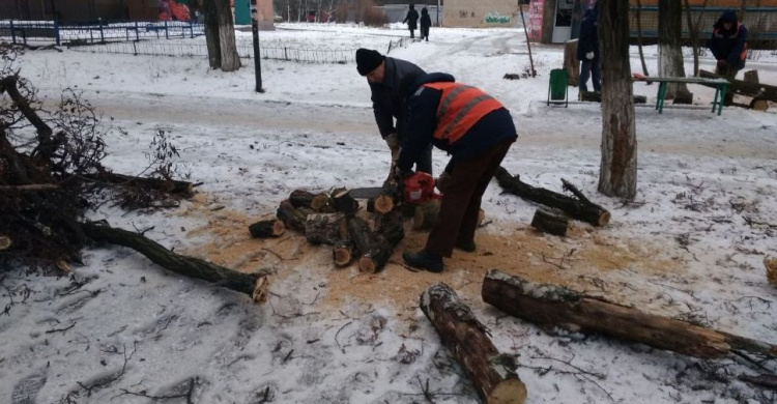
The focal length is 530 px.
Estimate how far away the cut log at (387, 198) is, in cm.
433.6
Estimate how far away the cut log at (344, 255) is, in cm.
416.0
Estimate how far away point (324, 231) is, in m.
4.480
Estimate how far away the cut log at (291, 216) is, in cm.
477.3
